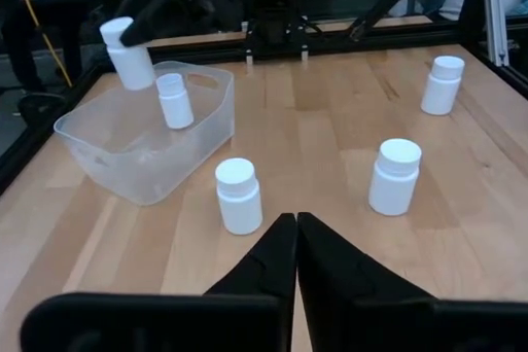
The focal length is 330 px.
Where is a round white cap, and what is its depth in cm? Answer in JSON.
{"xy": [449, 64], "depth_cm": 42.5}
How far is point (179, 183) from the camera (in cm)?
40.1
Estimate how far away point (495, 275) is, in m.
0.28
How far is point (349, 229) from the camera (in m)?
0.33
